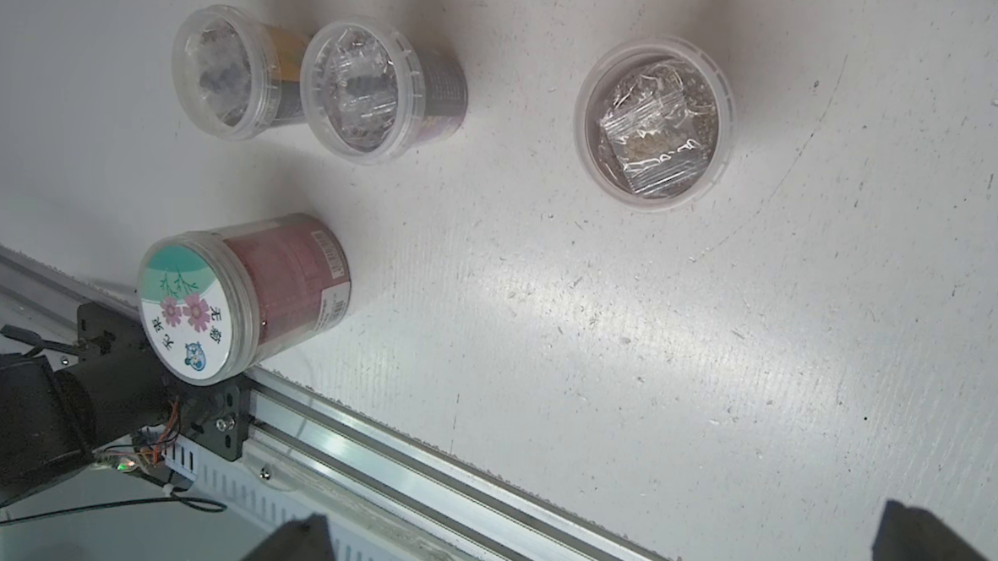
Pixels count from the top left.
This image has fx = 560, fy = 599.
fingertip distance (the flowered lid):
31 cm
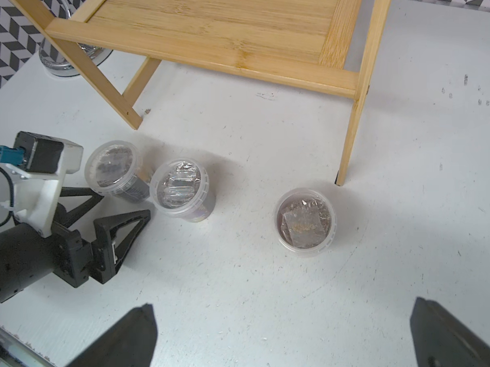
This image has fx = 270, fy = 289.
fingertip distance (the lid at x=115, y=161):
32 cm
